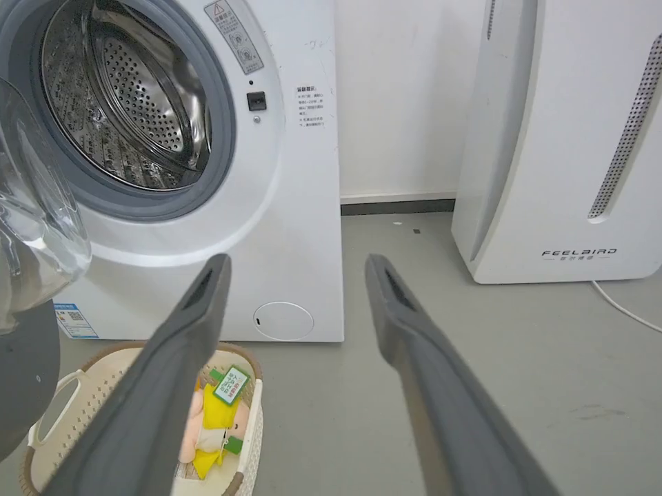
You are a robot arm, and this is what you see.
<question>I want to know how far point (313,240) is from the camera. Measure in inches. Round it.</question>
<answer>About 20 in</answer>
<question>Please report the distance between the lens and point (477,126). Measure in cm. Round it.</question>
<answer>About 71 cm</answer>
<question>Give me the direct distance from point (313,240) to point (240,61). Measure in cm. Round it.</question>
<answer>About 26 cm</answer>
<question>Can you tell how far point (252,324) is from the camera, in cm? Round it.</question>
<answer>About 63 cm</answer>
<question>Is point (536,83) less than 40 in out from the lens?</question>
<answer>Yep</answer>
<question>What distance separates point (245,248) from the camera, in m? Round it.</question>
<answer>About 0.52 m</answer>
